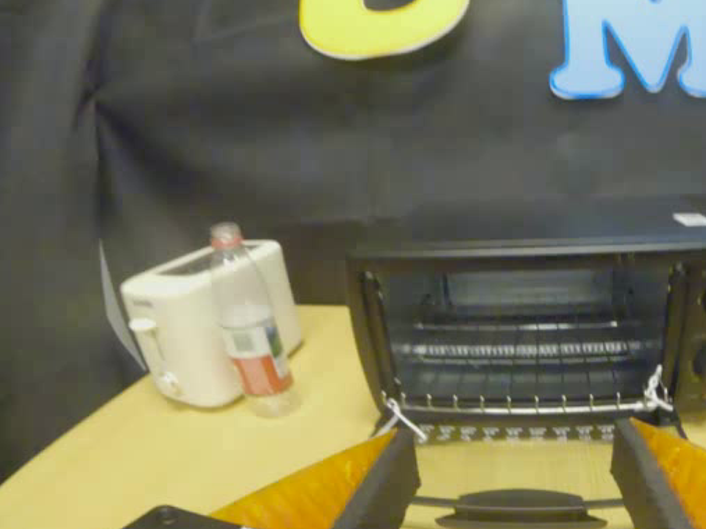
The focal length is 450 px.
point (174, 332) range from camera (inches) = 19.1
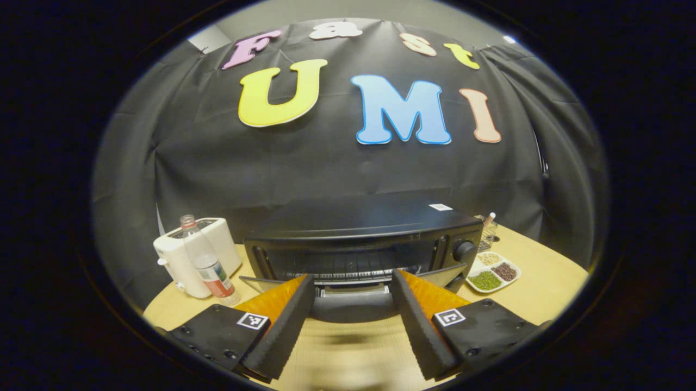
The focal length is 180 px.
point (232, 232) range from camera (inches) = 21.7
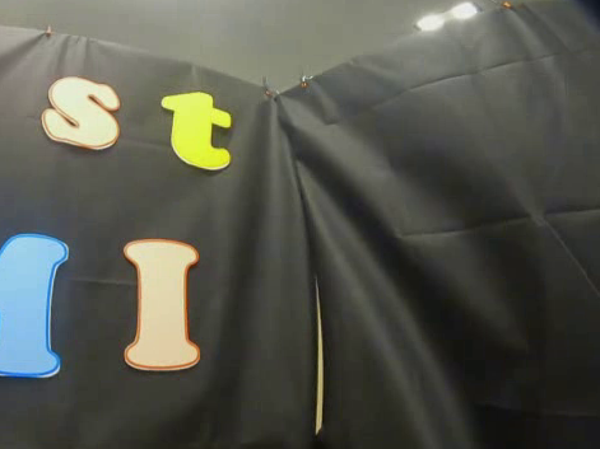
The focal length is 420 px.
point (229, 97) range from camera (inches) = 45.3
